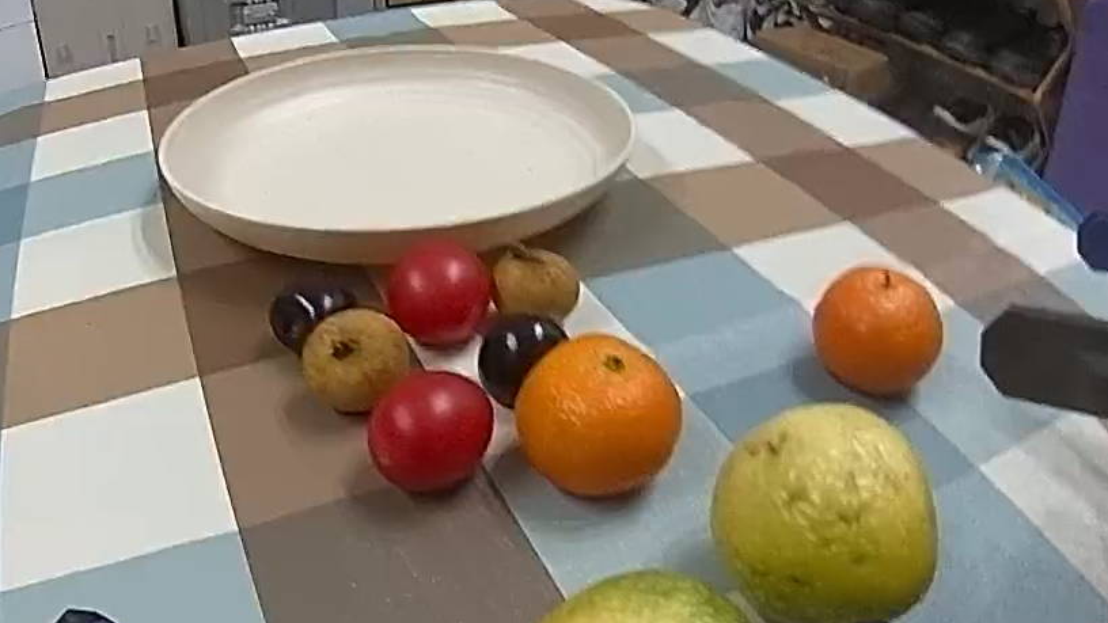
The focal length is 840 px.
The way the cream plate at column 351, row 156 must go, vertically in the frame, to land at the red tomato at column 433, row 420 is down.
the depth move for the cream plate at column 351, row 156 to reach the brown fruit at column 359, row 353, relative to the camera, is closer
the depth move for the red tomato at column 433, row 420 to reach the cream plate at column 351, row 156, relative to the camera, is farther
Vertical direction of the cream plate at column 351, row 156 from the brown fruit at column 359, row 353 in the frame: up
